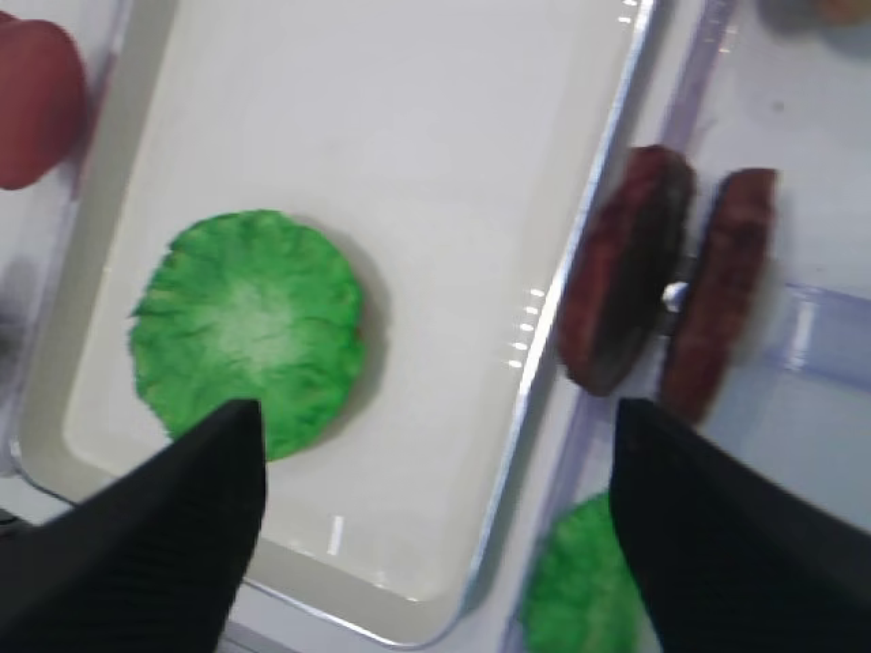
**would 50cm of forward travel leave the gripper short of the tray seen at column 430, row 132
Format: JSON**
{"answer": false}

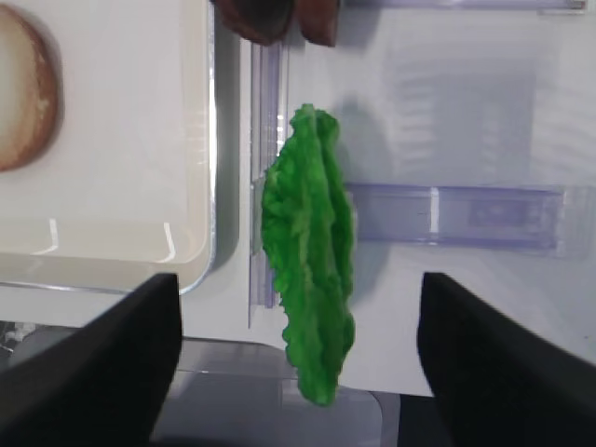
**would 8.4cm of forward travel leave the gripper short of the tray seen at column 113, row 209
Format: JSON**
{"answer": true}

